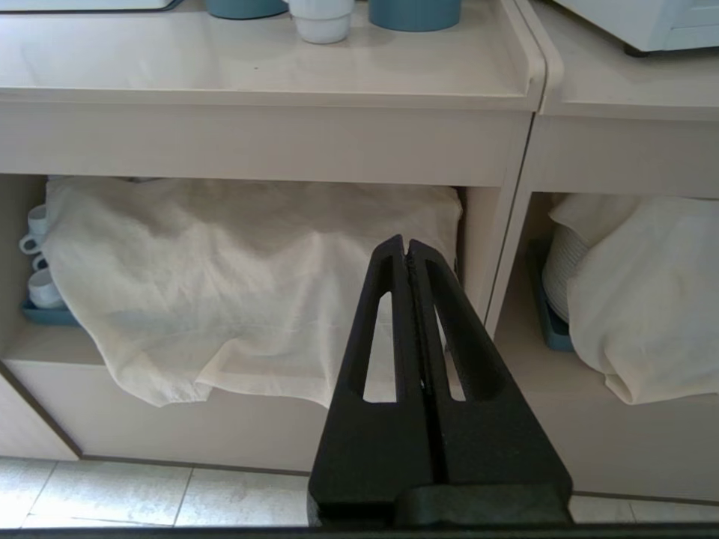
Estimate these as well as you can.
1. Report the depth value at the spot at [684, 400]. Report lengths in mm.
It's about 759 mm away.
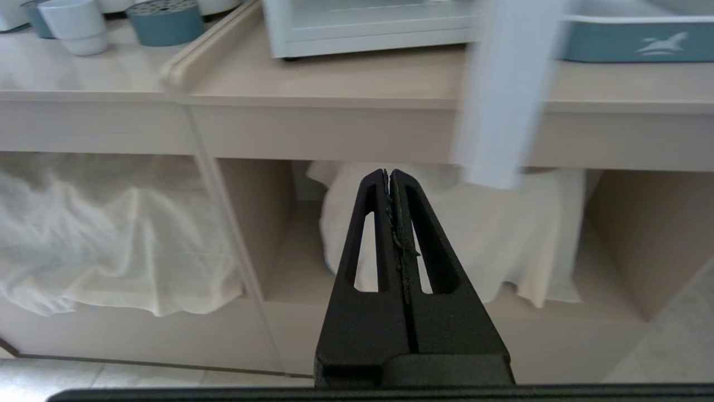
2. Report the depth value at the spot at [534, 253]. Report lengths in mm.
It's about 719 mm away.
